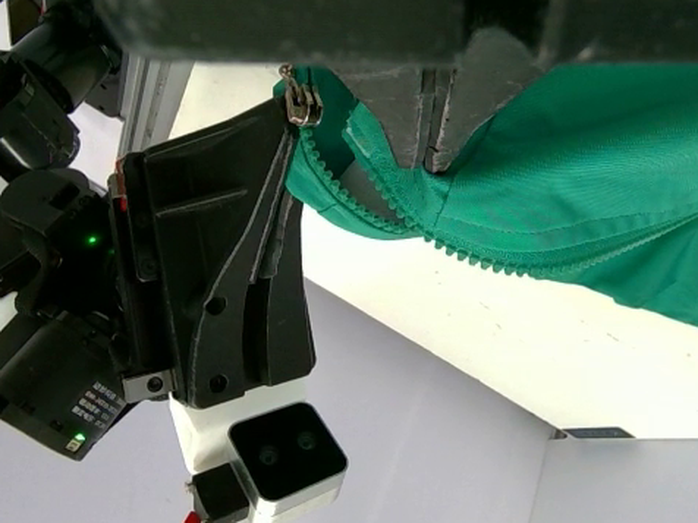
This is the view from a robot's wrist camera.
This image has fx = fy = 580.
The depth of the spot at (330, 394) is 79 centimetres.
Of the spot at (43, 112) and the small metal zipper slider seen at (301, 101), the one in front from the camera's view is the small metal zipper slider seen at (301, 101).
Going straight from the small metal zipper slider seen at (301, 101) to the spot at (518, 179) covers 7 centimetres.
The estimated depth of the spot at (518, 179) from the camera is 14 centimetres.
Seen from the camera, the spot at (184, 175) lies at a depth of 22 centimetres.
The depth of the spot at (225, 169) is 21 centimetres.
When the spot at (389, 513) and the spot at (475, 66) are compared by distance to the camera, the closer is the spot at (475, 66).
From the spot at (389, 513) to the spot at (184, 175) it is 68 centimetres.
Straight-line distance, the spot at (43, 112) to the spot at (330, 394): 50 centimetres.
